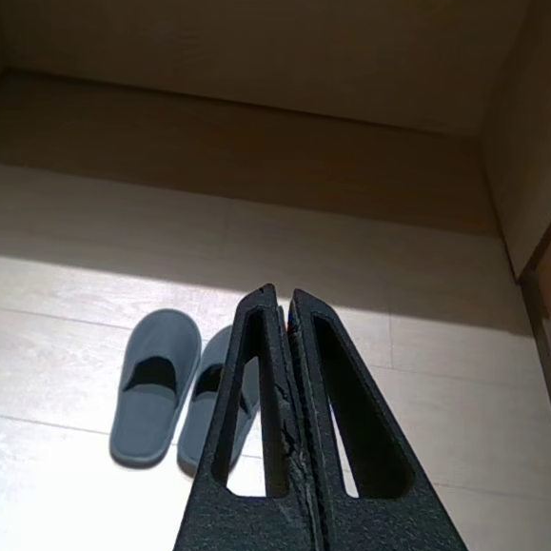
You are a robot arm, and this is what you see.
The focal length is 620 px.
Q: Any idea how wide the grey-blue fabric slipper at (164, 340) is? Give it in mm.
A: roughly 95 mm
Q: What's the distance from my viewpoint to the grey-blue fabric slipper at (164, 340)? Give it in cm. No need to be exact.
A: It's about 90 cm away.
